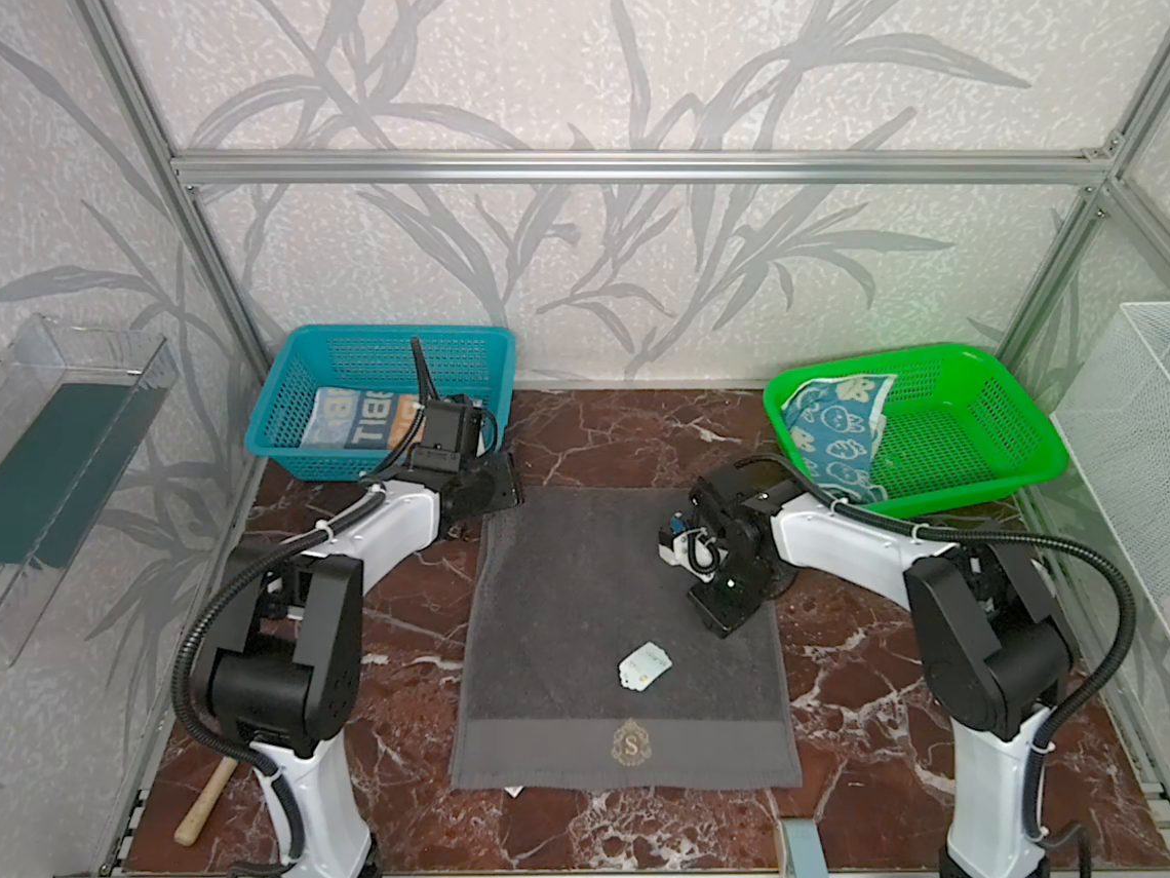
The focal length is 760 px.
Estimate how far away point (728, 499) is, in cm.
81.6
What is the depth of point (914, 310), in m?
1.183
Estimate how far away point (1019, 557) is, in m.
0.553
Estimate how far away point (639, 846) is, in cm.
80.4
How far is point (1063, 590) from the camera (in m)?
1.035
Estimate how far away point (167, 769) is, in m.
0.860
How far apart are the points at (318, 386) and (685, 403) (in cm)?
58.7
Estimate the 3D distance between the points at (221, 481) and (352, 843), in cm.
67.8
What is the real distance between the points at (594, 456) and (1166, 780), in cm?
82.0
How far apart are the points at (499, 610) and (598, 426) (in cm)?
35.6
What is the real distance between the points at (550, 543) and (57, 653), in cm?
56.4
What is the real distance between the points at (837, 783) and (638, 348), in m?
0.697
